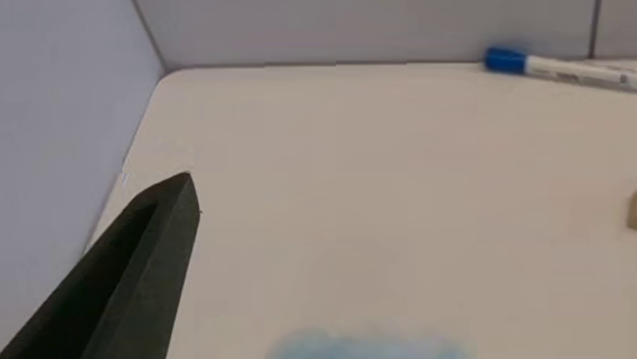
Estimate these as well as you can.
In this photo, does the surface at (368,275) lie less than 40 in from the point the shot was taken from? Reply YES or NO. YES.
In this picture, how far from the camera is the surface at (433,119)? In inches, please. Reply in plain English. Roughly 24.3 in.
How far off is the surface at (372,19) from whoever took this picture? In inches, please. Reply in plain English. The surface at (372,19) sits about 25.3 in away.
